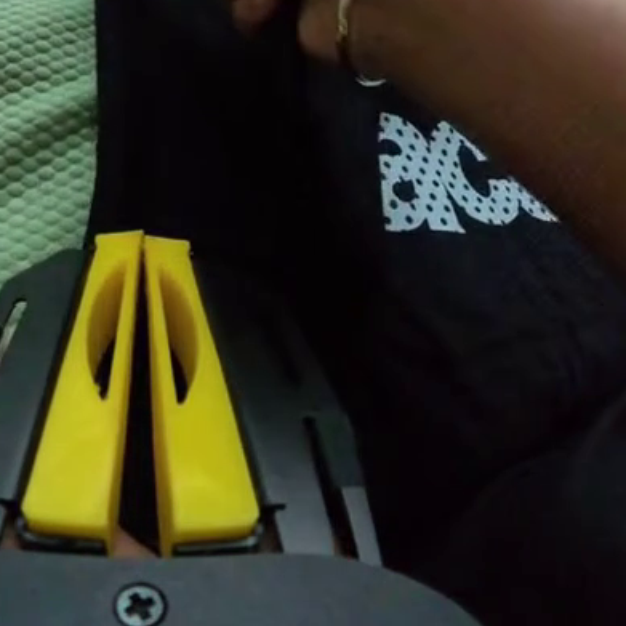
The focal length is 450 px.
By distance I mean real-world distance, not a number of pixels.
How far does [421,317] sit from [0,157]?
10.39 inches

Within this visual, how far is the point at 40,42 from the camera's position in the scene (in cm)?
19.8

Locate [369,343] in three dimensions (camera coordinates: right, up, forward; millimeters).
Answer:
(33, -18, 269)

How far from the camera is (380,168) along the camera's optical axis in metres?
0.303

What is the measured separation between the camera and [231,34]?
0.251 metres

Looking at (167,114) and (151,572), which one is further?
(167,114)

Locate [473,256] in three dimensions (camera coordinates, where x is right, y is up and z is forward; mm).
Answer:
(118, 38, 330)

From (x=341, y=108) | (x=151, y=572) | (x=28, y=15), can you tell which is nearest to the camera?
(x=151, y=572)

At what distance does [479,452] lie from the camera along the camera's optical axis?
0.993 feet

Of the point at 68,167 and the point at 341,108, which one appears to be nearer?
the point at 68,167

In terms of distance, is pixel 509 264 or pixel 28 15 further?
pixel 509 264

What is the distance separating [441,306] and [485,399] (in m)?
0.071

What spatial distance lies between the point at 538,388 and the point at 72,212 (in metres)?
0.342

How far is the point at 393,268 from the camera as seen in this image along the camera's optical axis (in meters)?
0.287

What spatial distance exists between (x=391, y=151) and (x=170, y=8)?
180 millimetres

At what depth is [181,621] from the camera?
0.049 m

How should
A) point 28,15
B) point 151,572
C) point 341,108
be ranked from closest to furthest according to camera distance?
point 151,572, point 28,15, point 341,108

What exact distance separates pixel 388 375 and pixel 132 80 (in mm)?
226

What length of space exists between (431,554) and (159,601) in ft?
0.959

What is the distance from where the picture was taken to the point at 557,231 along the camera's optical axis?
400mm

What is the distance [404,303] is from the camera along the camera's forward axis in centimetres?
28.6

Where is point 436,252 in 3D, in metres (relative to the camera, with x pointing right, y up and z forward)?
(0.085, 0.039, 0.312)

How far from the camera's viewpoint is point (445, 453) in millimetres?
288
